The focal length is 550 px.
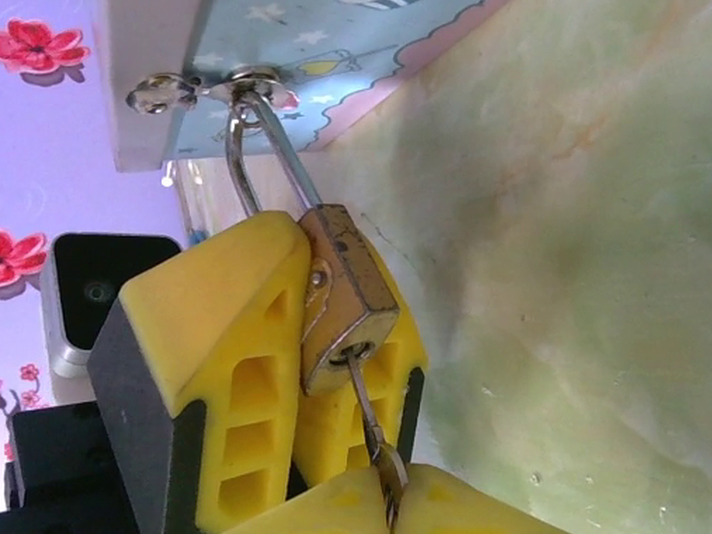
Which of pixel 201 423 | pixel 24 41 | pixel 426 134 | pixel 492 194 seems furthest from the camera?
pixel 24 41

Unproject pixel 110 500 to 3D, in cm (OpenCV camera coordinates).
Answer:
(-5.9, 5.6, 13.1)

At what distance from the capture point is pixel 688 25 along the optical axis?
0.076 m

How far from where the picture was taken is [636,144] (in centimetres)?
8.6

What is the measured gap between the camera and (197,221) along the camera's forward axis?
0.584 m

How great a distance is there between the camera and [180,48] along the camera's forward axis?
4.11 inches

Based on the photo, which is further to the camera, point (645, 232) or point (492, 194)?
point (492, 194)

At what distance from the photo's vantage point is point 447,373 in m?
0.152

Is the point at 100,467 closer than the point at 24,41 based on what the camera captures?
Yes

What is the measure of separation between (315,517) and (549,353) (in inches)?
2.45

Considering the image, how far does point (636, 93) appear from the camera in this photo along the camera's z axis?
0.085 metres

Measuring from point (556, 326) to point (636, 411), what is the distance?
0.88 inches

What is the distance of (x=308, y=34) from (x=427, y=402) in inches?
4.28

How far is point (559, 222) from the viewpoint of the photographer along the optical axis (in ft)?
0.342

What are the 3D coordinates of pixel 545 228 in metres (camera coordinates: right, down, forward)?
(0.038, -0.008, 0.108)

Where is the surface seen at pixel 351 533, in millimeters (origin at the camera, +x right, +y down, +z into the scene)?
(-1, 34, 69)

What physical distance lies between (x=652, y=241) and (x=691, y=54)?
0.091 ft

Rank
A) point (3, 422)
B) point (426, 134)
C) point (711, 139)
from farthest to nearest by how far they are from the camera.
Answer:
point (3, 422)
point (426, 134)
point (711, 139)

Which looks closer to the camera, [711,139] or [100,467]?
[711,139]

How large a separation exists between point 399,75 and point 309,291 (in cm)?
7.1

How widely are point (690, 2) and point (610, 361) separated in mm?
59

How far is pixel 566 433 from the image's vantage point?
110 millimetres

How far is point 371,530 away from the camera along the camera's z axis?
0.069m
